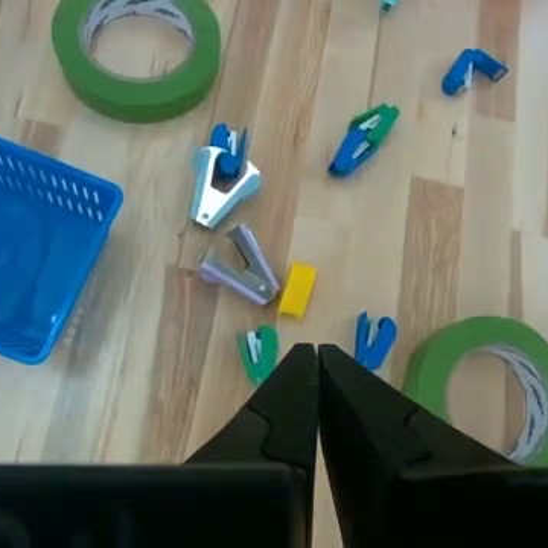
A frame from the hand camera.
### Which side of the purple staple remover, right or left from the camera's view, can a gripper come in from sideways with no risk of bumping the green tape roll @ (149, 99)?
Right.

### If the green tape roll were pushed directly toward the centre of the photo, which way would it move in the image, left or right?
Right.

